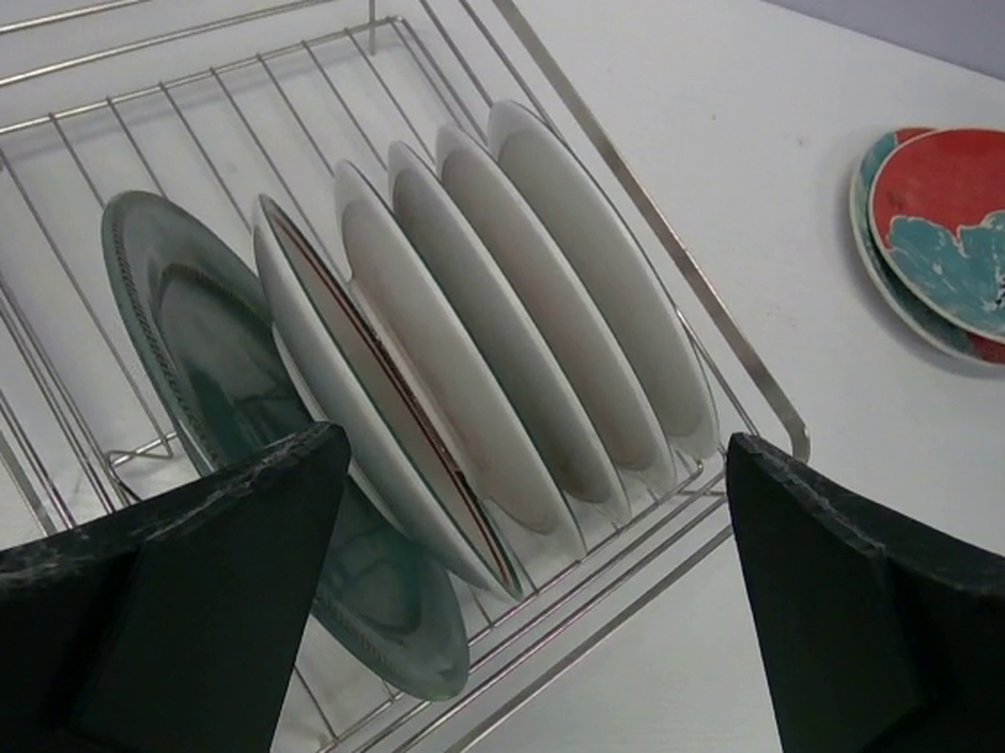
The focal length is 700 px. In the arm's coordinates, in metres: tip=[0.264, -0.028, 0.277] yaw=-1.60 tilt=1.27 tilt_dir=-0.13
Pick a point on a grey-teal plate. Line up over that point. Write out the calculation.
Grey-teal plate: pixel (206, 343)
Where the gripper would land: (461, 508)
Error right in the picture ≈ -0.091 m
Error up in the picture ≈ 0.064 m
Picture right, in the arm's axes = (cos(yaw), sin(yaw)) = (cos(-1.60), sin(-1.60)) = (-0.029, -1.000)
Picture up, in the arm's axes = (-sin(yaw), cos(yaw)) = (1.000, -0.029)
Move = error right × picture right + error up × picture up = -0.091 × (-0.029, -1.000) + 0.064 × (1.000, -0.029) = (0.067, 0.089) m
Target = tip + move = (0.264, -0.028) + (0.067, 0.089) = (0.331, 0.061) m
Distance to move = √(0.067² + 0.089²) = 0.111 m
Lined up before moving (within 0.02 m)? 0.111 ≥ 0.02, so no
